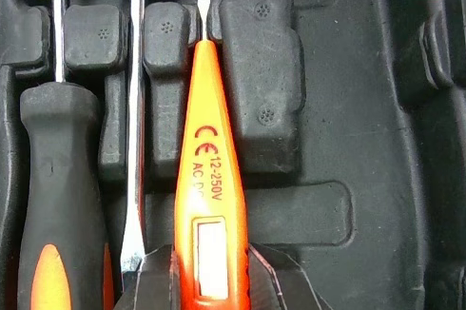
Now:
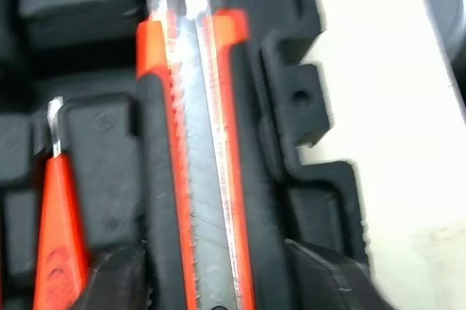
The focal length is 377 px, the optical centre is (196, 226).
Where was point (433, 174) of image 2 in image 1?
out of view
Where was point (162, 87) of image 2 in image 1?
out of view
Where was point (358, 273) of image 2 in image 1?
on the gripper
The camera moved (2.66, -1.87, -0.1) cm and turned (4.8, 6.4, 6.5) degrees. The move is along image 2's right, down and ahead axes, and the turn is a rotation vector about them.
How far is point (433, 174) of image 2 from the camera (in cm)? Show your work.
In image 1: out of view, so can't triangulate
Depth ≈ 13.3 cm
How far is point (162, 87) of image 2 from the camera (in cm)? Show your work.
In image 1: out of view, so can't triangulate
Depth ≈ 9.7 cm
